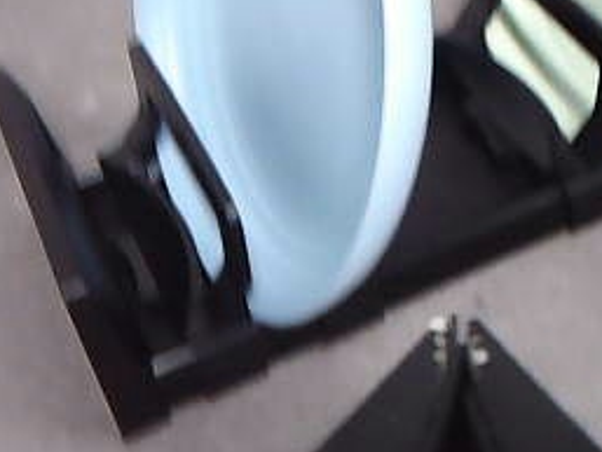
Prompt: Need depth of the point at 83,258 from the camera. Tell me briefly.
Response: Measured from the camera, the point at 83,258 is 33.8 cm away.

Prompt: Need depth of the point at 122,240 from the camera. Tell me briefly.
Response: Measured from the camera, the point at 122,240 is 41.0 cm away.

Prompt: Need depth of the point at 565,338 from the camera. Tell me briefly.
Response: Measured from the camera, the point at 565,338 is 37.6 cm away.

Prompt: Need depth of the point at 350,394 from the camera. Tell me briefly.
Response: Measured from the camera, the point at 350,394 is 37.5 cm away.

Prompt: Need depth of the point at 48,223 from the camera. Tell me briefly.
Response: Measured from the camera, the point at 48,223 is 34.4 cm away.

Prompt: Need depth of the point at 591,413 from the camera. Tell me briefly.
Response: Measured from the camera, the point at 591,413 is 35.4 cm away.

